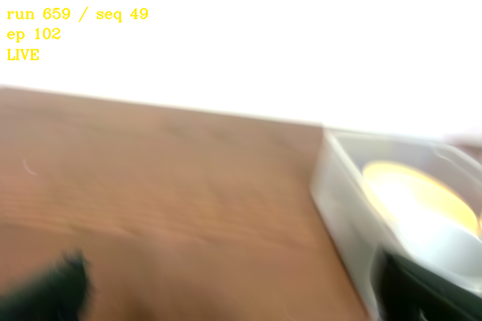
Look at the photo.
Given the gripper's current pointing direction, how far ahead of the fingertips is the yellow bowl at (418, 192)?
23.9 cm
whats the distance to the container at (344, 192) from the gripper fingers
25.7 cm
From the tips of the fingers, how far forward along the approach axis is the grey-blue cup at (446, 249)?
13.1 cm
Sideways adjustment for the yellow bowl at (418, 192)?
23.4 cm right
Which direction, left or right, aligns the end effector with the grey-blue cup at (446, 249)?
right
